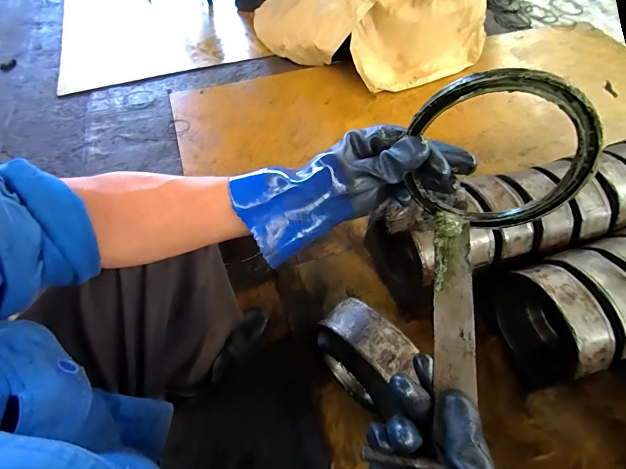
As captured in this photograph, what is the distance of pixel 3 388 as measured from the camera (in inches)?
9.16

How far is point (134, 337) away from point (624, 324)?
0.81 metres

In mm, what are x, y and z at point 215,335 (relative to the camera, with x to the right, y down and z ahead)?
(-190, 197, 668)

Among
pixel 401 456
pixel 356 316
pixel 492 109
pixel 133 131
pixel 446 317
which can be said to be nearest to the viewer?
pixel 401 456

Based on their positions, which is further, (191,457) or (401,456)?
(191,457)

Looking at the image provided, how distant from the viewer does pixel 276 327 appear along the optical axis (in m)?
0.85

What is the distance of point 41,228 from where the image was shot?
11.52 inches

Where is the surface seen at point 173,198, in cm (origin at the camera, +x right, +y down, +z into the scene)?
(-14.0, -3.6, 34.3)

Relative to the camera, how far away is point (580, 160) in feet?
0.94

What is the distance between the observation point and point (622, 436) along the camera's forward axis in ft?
2.42

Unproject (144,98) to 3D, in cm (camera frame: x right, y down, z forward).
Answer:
(-67.8, -54.9, 138.1)

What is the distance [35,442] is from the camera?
0.573ft

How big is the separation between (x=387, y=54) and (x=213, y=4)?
1.10 metres

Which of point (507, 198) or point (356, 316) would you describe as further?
point (507, 198)

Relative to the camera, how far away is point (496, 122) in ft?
4.38

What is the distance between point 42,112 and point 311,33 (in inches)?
43.58

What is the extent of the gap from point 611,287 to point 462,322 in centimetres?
55.1

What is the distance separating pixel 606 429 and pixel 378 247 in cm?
63.3

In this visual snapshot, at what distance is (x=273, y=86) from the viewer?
1.41m

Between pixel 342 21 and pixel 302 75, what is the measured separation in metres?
0.26

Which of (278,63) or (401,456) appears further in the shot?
(278,63)

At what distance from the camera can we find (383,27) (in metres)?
1.36

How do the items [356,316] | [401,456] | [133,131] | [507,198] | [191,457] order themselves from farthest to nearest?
[133,131]
[507,198]
[191,457]
[356,316]
[401,456]
